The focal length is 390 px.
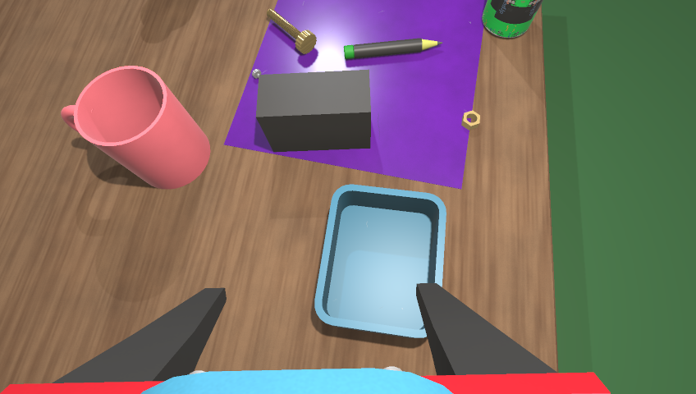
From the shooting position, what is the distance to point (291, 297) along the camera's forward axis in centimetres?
34.3

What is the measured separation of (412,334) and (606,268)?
38.81 inches

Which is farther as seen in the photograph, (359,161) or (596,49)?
(596,49)

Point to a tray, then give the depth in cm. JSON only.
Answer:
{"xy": [380, 258], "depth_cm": 34.8}

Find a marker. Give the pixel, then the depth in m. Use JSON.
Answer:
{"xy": [387, 48], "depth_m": 0.417}

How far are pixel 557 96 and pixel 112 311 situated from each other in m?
1.308

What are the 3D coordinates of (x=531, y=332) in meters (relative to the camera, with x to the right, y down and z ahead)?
(0.154, 0.114, 0.323)

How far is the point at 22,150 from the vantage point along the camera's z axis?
41.0 cm

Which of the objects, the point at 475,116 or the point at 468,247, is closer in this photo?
the point at 468,247

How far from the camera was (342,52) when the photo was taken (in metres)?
0.434

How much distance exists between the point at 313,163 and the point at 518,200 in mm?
200

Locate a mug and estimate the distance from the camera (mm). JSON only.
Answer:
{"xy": [130, 113], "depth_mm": 368}

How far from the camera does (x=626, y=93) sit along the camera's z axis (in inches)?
47.77

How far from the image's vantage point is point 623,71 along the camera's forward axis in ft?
4.075

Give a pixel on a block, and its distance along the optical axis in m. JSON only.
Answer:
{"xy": [315, 110], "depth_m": 0.331}

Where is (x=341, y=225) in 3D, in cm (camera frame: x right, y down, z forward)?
(-0.7, 2.6, 36.1)

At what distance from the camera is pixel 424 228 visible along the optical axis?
0.356 metres

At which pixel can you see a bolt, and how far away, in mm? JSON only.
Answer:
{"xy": [256, 73], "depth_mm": 420}

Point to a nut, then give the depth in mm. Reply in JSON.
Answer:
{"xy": [472, 116], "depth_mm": 392}

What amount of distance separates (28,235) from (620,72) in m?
1.532

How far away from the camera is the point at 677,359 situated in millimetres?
948

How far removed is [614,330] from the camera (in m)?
0.978

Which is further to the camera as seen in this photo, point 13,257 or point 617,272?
point 617,272
